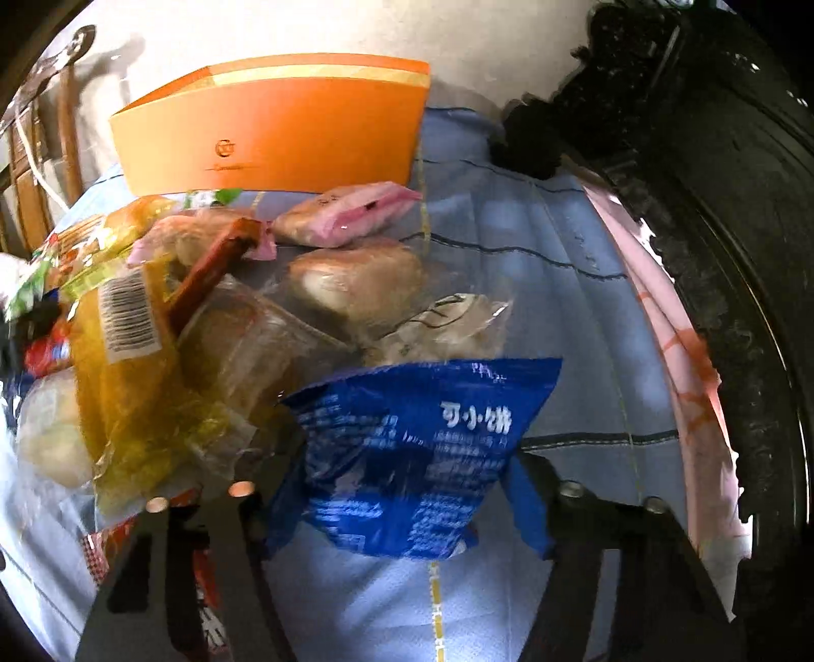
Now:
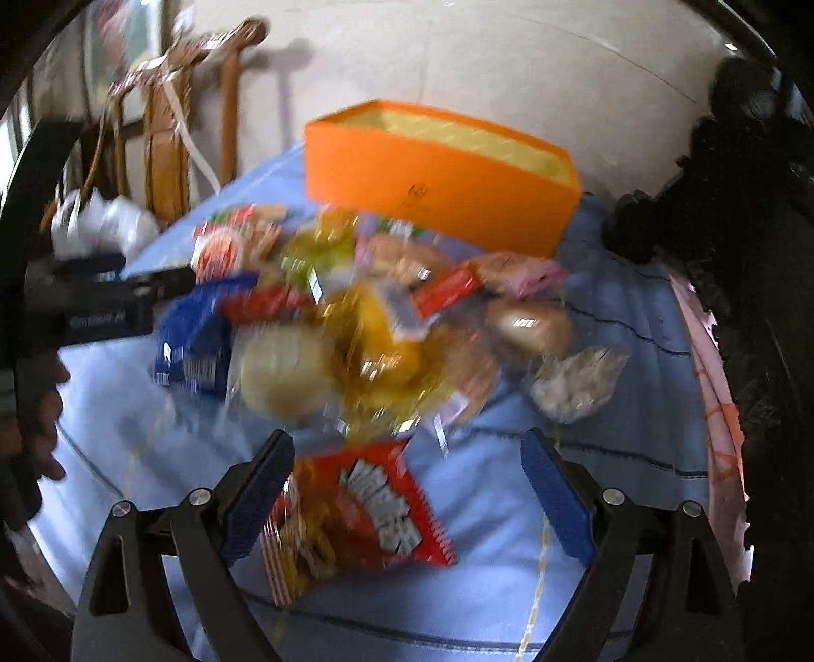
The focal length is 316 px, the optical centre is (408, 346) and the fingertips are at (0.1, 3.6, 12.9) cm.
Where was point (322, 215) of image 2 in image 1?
[110, 215]
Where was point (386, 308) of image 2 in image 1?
[105, 321]
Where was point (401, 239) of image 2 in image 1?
[195, 213]
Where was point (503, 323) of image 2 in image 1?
[308, 286]
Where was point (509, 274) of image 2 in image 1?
[315, 215]
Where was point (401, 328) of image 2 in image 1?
[117, 344]
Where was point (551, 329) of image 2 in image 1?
[368, 280]
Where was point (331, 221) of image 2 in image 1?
[114, 219]
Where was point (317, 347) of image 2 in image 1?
[73, 393]
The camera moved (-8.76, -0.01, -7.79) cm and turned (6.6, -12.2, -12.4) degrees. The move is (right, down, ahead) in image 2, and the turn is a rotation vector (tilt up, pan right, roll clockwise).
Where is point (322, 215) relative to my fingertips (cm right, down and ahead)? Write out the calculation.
In image 1: (110, 215)
Lens distortion: too large to triangulate
Estimated depth ≈ 27.3 cm
Right of the camera ≈ -8.2 cm
Down from the camera ≈ -12.4 cm
From the fingertips = (right, down, depth) - fingertips = (-8.2, -12.4, 27.3) - (0.1, 3.6, 12.9) = (-8.3, -16.0, 14.4) cm
If I closed now, would that point be between the fingertips? no
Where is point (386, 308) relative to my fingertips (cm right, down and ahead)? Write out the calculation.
In image 1: (105, 321)
Lens distortion: too large to triangulate
Estimated depth ≈ 18.4 cm
Right of the camera = (x - centre x) · depth / focal length = (386 - 408) · 18.4 / 316 = -1.3 cm
Down from the camera = (y - centre y) · depth / focal length = (308 - 346) · 18.4 / 316 = -2.2 cm
From the fingertips = (right, down, depth) - fingertips = (-1.3, -2.2, 18.4) - (0.1, 3.6, 12.9) = (-1.4, -5.8, 5.5) cm
If I closed now, would that point be between the fingertips? no
